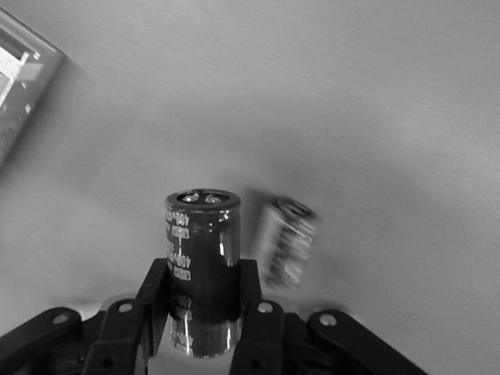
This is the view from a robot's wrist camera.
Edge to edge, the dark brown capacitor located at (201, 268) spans 1.1 inches.
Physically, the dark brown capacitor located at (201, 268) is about 2.6 inches in length.
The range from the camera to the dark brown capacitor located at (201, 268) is 5.3 inches.
